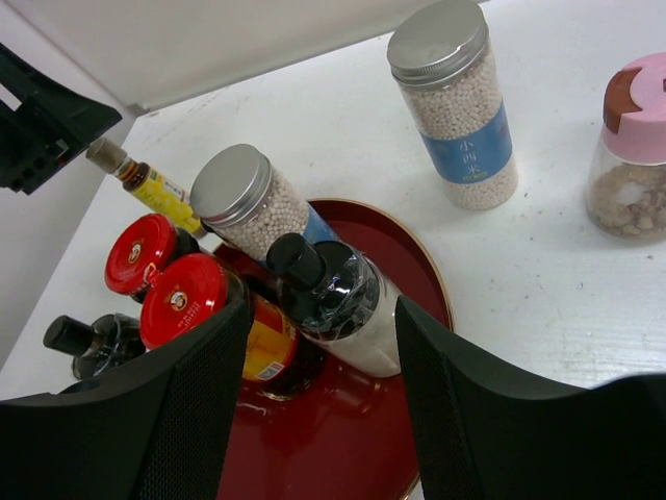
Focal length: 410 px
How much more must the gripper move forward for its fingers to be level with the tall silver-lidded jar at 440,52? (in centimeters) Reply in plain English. Approx. 15 centimeters.
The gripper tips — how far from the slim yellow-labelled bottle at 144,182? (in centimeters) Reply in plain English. 35 centimeters in a straight line.
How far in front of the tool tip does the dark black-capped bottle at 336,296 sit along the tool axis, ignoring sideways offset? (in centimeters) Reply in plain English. I'd say 4 centimeters.
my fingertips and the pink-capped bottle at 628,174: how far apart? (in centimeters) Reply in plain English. approx 20 centimeters
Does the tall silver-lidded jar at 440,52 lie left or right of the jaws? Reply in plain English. Right, no doubt.
